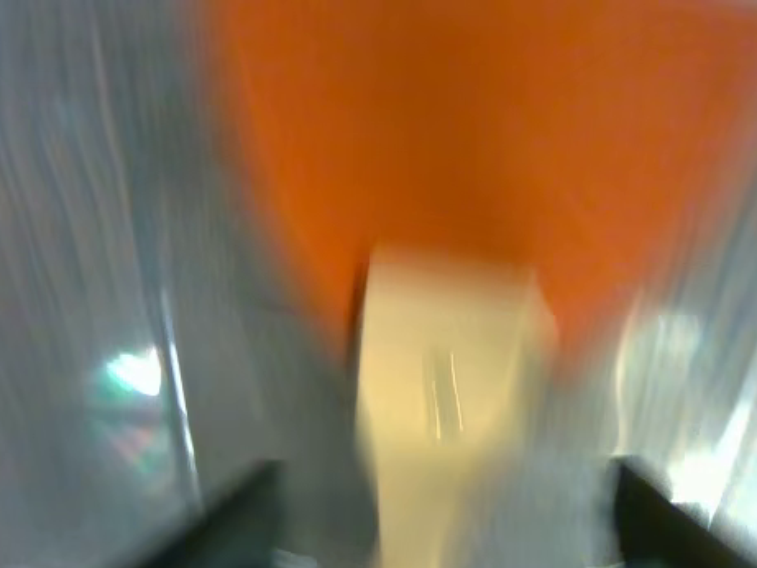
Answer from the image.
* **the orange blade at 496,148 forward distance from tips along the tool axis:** 5.1 cm
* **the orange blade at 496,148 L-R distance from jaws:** Right: 1.1 cm
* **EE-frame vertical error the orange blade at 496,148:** Up: 5.0 cm
